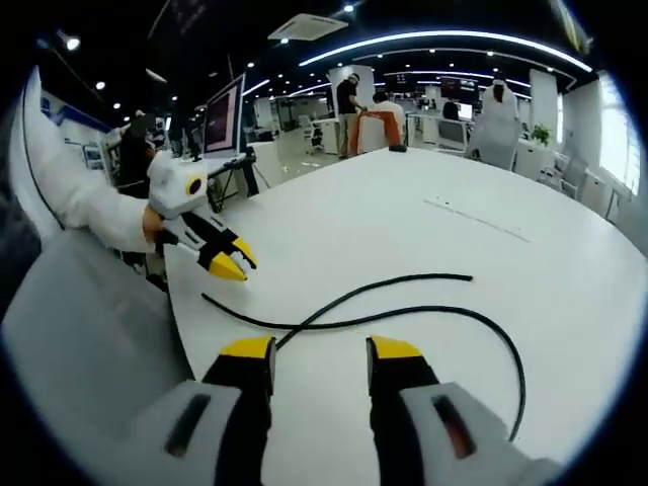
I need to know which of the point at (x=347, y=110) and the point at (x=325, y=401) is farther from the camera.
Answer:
the point at (x=347, y=110)
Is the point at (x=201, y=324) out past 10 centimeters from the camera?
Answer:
yes
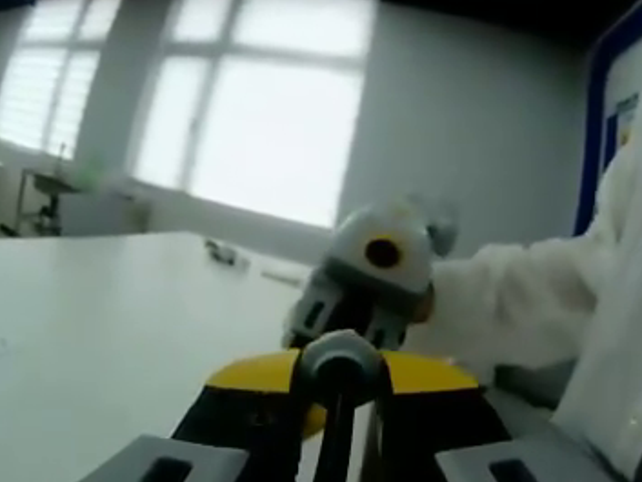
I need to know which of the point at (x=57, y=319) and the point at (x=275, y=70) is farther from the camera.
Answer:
the point at (x=275, y=70)
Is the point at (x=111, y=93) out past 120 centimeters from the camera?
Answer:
yes
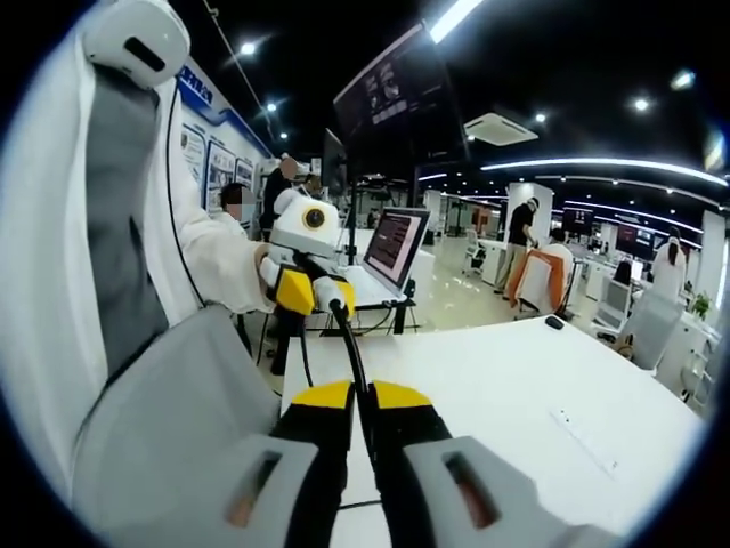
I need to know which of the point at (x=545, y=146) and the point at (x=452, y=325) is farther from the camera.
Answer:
the point at (x=545, y=146)
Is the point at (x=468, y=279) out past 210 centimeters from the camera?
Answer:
yes
